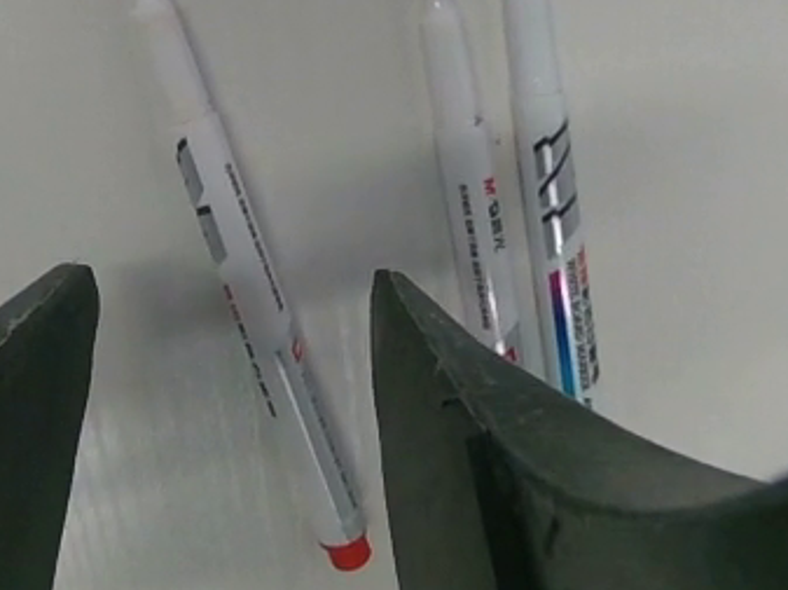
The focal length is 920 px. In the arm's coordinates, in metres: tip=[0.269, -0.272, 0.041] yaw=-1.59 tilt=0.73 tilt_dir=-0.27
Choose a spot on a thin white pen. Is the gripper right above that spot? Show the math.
Thin white pen: at (274, 342)
Where the gripper would land: (248, 256)
Gap right in the image ~ 0.004 m
Gap up in the image ~ -0.017 m
Image right, in the arm's axes = (cos(yaw), sin(yaw)) = (cos(-1.59), sin(-1.59)) = (-0.019, -1.000)
Image up, in the arm's axes = (-sin(yaw), cos(yaw)) = (1.000, -0.019)
Move = gap right * image right + gap up * image up = 0.004 * (-0.019, -1.000) + (-0.017) * (1.000, -0.019) = (-0.017, -0.004) m
Target = tip + move = (0.269, -0.272) + (-0.017, -0.004) = (0.252, -0.276) m
Length of the move = sqrt((-0.017)**2 + (-0.004)**2) = 0.017 m
Lined up (within 0.02 m)? 0.017 < 0.02, so yes
